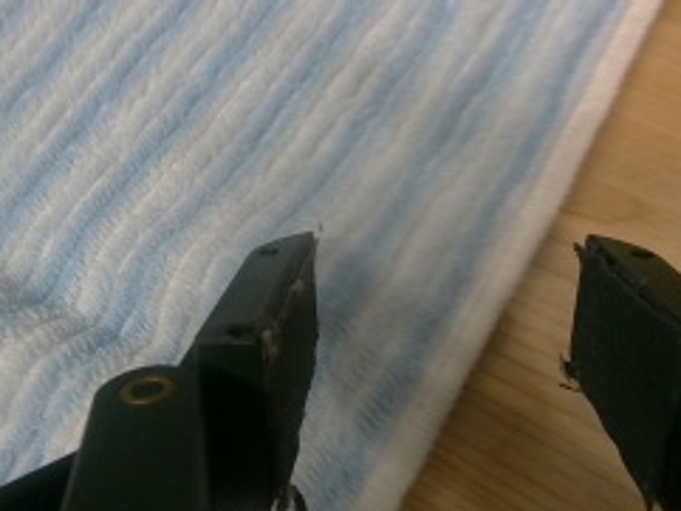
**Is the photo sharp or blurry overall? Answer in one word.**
Blurry

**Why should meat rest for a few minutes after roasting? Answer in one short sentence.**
Resting helps the meat keep its juices when it is cut.

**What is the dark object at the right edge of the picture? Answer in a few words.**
A black gripper finger

**How far is the hem at (498,266) from where the picture was taken in cm? Leave out the unit.**
12.7

**Estimate the depth separation of the surface at (40,94) relative to the surface at (91,334). Measure in cm. Leave out the unit.**
2.2

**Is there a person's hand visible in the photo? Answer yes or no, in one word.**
No

